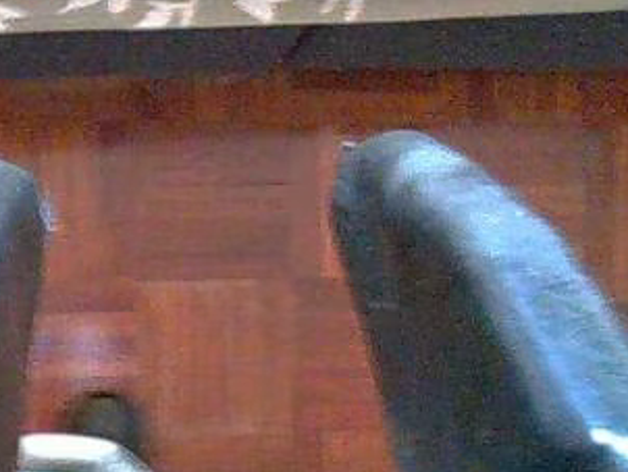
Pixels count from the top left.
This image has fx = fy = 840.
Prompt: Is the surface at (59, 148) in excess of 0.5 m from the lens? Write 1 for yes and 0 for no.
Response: 1

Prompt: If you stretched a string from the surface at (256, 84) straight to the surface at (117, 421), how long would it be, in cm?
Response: My estimate is 30.7 cm.

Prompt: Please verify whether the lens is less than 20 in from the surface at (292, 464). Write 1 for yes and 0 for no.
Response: 0

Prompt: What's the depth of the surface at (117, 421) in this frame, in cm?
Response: 63.8 cm, roughly.

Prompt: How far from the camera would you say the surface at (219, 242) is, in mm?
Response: It's roughly 710 mm from the lens.

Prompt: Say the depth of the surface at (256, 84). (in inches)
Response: 28.6 in.

